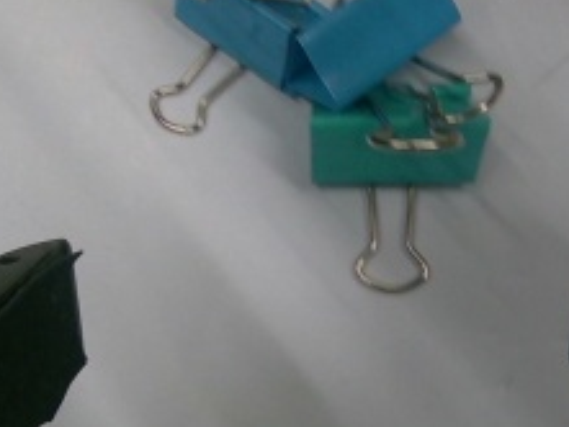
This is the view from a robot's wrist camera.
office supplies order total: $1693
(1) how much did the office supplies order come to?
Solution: the order came to $1693.
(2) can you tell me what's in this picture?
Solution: a few colourful binder clips with metal handles sit on a pale surface, with a dark object poking in at the left edge.
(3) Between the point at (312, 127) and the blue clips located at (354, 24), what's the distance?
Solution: approximately 0.03 m
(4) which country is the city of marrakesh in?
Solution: marrakesh is in morocco.
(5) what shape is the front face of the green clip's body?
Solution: roughly rectangular
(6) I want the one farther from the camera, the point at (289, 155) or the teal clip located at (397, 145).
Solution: the point at (289, 155)
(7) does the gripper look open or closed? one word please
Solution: open
